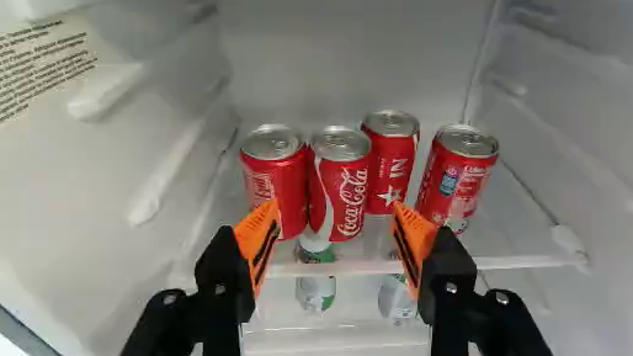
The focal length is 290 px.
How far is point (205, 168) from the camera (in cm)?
32.4
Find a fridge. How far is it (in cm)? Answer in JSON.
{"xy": [136, 9], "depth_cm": 20.5}
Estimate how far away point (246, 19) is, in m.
0.380
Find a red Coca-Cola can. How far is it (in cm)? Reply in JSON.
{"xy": [272, 155], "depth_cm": 24.9}
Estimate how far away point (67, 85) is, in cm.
14.9
